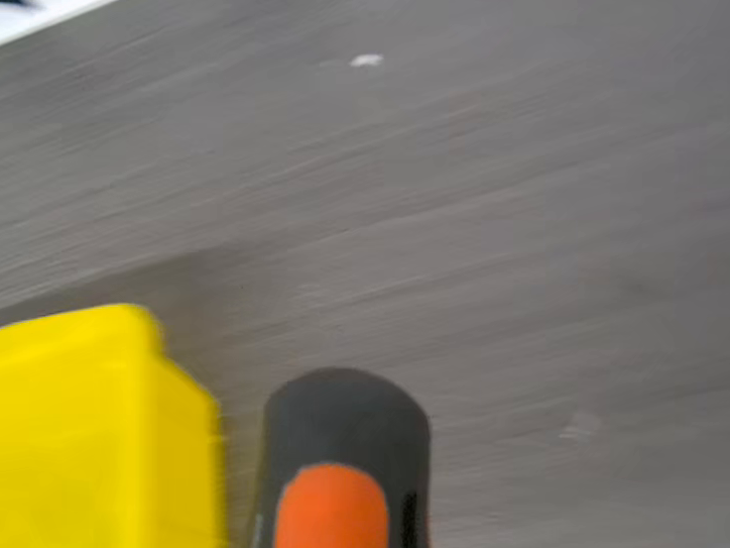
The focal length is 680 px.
Of pixel column 403, row 305 and pixel column 715, row 452, the camera is farther from pixel column 403, row 305.
Of pixel column 698, row 119 and pixel column 273, row 508, the camera is farther from pixel column 698, row 119.
Of pixel column 435, row 282 and pixel column 330, row 7, the camera is farther from pixel column 330, row 7.
Pixel column 586, row 330 lies at roughly 27.1 cm from the camera.
As the crow flies, pixel column 403, row 305 to pixel column 273, row 508 is 22.8 cm.
